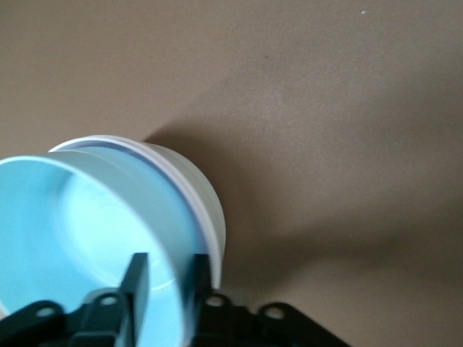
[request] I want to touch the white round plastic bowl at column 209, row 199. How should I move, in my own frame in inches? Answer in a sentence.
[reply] The displacement from the fingertips to the white round plastic bowl at column 209, row 199 in the end-effector frame is 0.7 inches right, 1.1 inches up and 1.1 inches forward.
